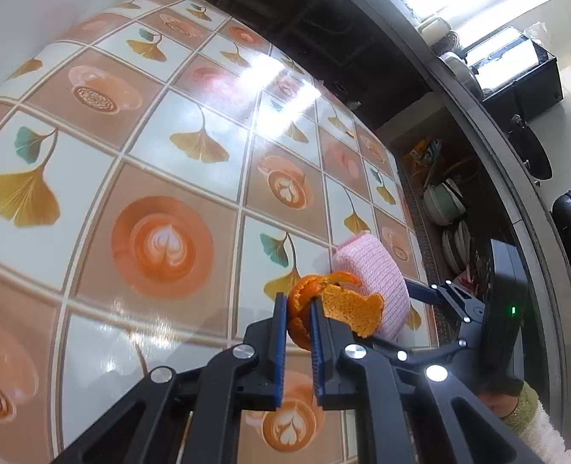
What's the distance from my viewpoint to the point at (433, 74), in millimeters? 846 mm
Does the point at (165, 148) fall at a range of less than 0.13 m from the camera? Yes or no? no
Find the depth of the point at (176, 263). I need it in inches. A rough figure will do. 6 in
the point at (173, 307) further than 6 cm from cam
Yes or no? yes
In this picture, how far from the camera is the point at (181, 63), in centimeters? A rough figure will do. 23 cm
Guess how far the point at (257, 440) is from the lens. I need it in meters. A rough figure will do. 0.12 m
